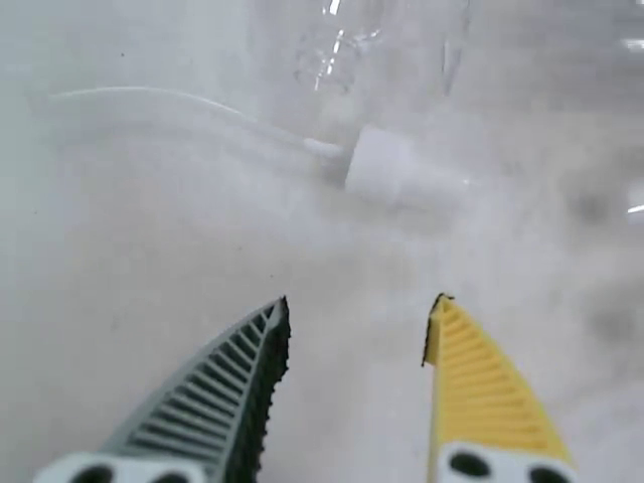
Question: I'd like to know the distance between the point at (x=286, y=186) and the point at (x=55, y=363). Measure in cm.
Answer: 10.9 cm

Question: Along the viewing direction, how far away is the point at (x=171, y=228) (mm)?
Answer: 167 mm

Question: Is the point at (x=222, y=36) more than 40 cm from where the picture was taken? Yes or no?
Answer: No

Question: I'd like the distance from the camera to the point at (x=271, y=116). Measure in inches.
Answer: 6.5 in

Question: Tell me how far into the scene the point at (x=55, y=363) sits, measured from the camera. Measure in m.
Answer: 0.170 m

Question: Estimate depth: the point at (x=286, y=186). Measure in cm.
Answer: 16.2 cm

